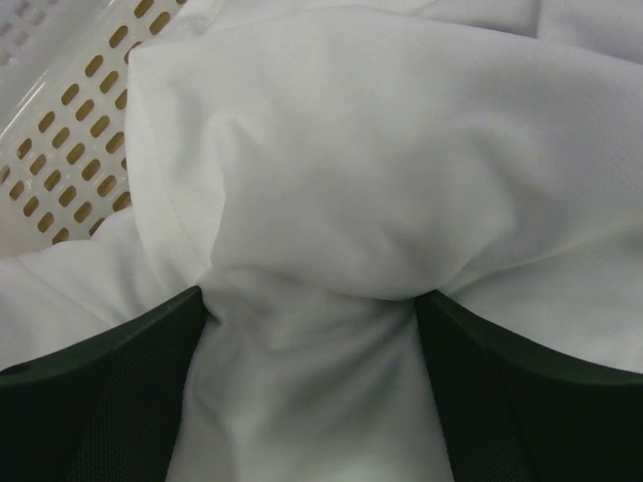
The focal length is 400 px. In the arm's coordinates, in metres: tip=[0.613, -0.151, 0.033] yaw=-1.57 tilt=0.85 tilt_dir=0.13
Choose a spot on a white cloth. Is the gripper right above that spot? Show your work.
White cloth: pixel (338, 156)
Going straight down, the gripper lands at: (308, 295)
Offset right in the picture ≈ 0.015 m
Offset up in the picture ≈ 0.046 m
Picture right, in the arm's axes = (cos(yaw), sin(yaw)) = (cos(-1.57), sin(-1.57)) = (0.001, -1.000)
Picture up, in the arm's axes = (-sin(yaw), cos(yaw)) = (1.000, 0.001)
Move = offset right × picture right + offset up × picture up = 0.015 × (0.001, -1.000) + 0.046 × (1.000, 0.001) = (0.046, -0.015) m
Goal = tip + move = (0.613, -0.151) + (0.046, -0.015) = (0.659, -0.166) m
Length of the move = √(0.046² + (-0.015)²) = 0.048 m
Lined up (within 0.02 m)? 0.048 ≥ 0.02, so no
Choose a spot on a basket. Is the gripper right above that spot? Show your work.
Basket: pixel (65, 49)
Going straight down, the gripper lands at: (308, 295)
Offset right in the picture ≈ -0.101 m
Offset up in the picture ≈ 0.100 m
Picture right, in the arm's axes = (cos(yaw), sin(yaw)) = (cos(-1.57), sin(-1.57)) = (0.001, -1.000)
Picture up, in the arm's axes = (-sin(yaw), cos(yaw)) = (1.000, 0.001)
Move = offset right × picture right + offset up × picture up = -0.101 × (0.001, -1.000) + 0.100 × (1.000, 0.001) = (0.100, 0.101) m
Goal = tip + move = (0.613, -0.151) + (0.100, 0.101) = (0.713, -0.050) m
Length of the move = √(0.100² + 0.101²) = 0.142 m
Lined up (within 0.02 m)? 0.142 ≥ 0.02, so no
